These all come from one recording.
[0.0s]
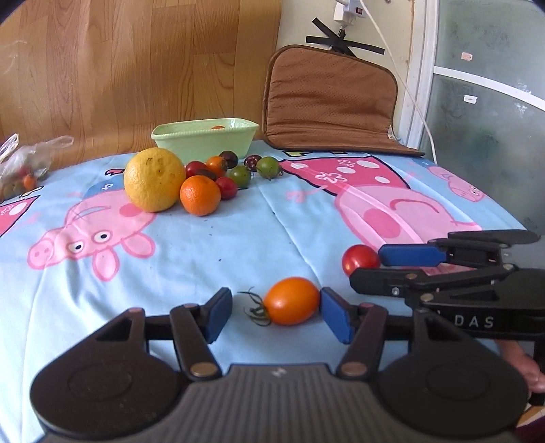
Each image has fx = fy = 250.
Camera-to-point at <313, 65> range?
It's about 48.0 cm away.
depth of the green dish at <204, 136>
Roughly 33.5 cm from the viewpoint.
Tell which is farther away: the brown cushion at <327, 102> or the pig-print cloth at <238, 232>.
The brown cushion, I'd say.
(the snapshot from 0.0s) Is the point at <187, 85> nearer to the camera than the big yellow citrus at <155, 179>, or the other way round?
That's the big yellow citrus at <155, 179>.
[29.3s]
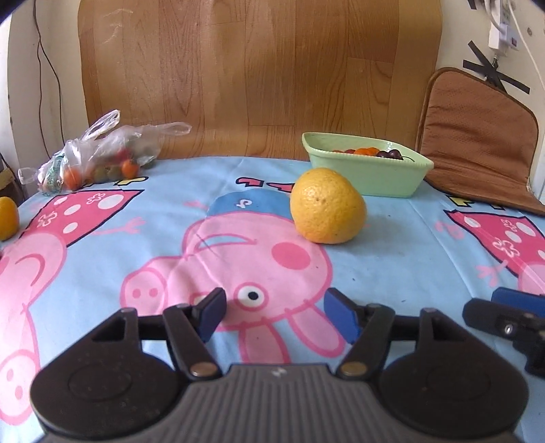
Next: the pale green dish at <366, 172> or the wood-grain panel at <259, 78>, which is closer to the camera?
The pale green dish is nearer the lens.
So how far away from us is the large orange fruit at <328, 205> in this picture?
Close to 18.1 cm.
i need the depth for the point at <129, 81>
The camera is 39.3 cm from the point at <129, 81>.
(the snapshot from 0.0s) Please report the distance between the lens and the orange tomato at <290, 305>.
That's 13.9 cm.
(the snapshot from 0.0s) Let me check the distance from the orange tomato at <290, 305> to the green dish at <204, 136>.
Somewhere around 28.8 cm.
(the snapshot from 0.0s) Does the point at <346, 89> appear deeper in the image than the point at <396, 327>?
yes
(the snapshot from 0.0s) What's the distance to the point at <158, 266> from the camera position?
Maybe 17.9 cm.
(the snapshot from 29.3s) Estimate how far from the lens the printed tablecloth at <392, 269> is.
About 18.7 cm.
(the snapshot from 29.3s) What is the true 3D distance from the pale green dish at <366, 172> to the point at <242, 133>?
It comes to 27.7 cm.
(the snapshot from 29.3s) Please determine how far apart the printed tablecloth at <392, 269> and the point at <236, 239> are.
Just about 13.2 cm.
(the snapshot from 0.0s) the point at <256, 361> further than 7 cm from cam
yes
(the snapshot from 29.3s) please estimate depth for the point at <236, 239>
Estimated at 21.8 cm.
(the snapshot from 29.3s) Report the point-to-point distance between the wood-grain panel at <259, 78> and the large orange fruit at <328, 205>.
It comes to 33.7 cm.
